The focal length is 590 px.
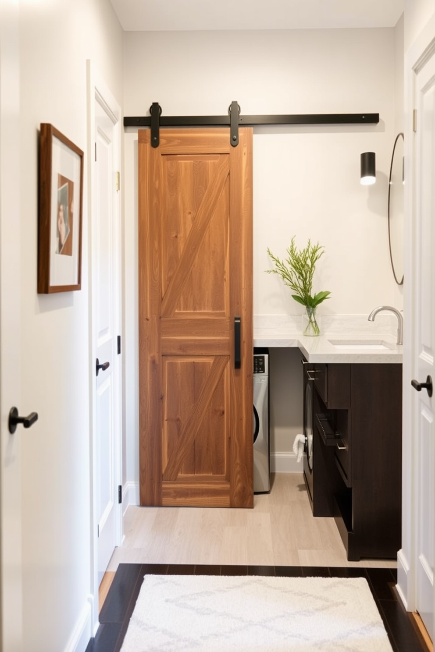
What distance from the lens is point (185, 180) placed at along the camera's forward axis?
11.1 feet

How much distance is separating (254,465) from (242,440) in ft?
0.70

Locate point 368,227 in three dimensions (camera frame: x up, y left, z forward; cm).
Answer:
(60, -92, 362)

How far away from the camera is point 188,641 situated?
2.15 meters

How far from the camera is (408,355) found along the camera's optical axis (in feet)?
7.78

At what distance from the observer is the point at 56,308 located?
1867 mm

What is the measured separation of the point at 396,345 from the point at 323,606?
55.7 inches

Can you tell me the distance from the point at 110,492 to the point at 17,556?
5.04ft

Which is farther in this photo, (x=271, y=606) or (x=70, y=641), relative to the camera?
(x=271, y=606)

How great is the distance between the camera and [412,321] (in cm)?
232

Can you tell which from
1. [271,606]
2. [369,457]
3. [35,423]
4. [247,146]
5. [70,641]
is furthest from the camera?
[247,146]

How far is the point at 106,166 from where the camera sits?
289cm

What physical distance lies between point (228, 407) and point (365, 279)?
1155 millimetres

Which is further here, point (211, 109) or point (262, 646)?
point (211, 109)

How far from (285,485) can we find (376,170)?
203 centimetres

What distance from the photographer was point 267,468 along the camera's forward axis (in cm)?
357

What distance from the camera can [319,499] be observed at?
10.7ft

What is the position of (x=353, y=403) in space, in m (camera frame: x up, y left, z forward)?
(-0.37, -0.64, 2.80)

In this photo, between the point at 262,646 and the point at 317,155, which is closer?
the point at 262,646

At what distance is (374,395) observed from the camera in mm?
2801

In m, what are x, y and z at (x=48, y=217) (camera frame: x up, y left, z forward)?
(0.31, 0.49, 1.71)

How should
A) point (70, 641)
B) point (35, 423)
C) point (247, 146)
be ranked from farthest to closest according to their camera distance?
1. point (247, 146)
2. point (70, 641)
3. point (35, 423)

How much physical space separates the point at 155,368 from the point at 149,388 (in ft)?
0.41
